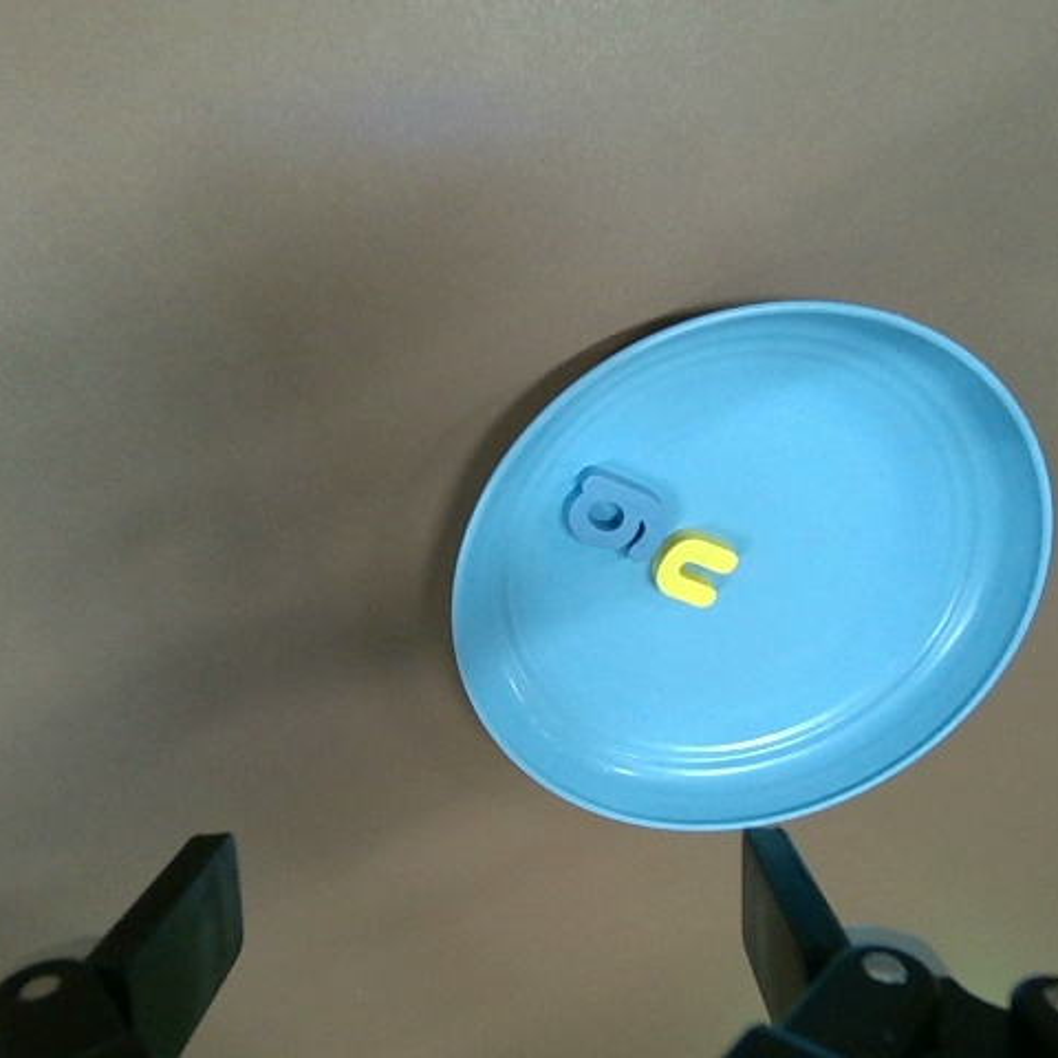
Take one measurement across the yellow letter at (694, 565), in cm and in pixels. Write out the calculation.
True span ≈ 2.3 cm
Opposite edges: (677, 600), (707, 539)
Apparent span = sqrt((707 - 677)^2 + (600 - 539)^2) = 68 px
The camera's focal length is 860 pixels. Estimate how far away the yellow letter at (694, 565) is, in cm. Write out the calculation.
Depth = focal length * true span / apparent span = 860 * 2.3 / 68 = 29.1 cm
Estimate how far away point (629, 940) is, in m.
0.39
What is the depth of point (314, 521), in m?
0.28
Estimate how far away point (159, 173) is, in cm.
22.5
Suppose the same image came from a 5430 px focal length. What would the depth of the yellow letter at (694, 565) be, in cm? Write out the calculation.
Depth = focal length * true span / apparent span = 5430 * 2.3 / 68 = 183.7 cm
